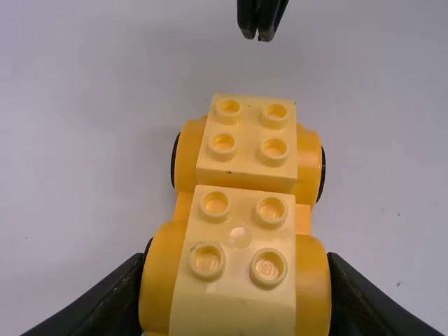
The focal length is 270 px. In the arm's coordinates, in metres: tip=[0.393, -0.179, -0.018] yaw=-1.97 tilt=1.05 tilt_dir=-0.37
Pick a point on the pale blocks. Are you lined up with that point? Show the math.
Pale blocks: pixel (240, 239)
Going straight down, the gripper lands at: (231, 269)
Offset right in the picture ~ 0.004 m
Offset up in the picture ~ 0.002 m
Picture right, in the arm's axes = (cos(yaw), sin(yaw)) = (cos(-1.97), sin(-1.97)) = (-0.389, -0.921)
Picture up, in the arm's axes = (-sin(yaw), cos(yaw)) = (0.921, -0.389)
Move = offset right * picture right + offset up * picture up = 0.004 * (-0.389, -0.921) + 0.002 * (0.921, -0.389) = (0.000, -0.004) m
Goal = tip + move = (0.393, -0.179) + (0.000, -0.004) = (0.393, -0.183) m
Length of the move = sqrt(0.000**2 + (-0.004)**2) = 0.004 m
Lined up (within 0.02 m)? 0.004 < 0.02, so yes
